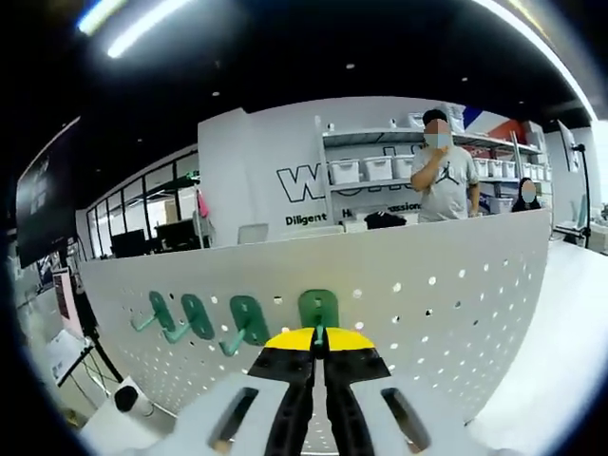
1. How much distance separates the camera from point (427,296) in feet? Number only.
0.4
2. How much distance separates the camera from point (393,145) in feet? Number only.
8.1
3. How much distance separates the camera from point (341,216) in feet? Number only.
8.6
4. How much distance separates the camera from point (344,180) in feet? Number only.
6.4
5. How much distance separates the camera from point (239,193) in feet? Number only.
8.2
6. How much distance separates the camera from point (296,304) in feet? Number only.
0.4
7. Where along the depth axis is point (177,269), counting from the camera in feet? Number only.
0.4
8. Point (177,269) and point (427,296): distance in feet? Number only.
0.6
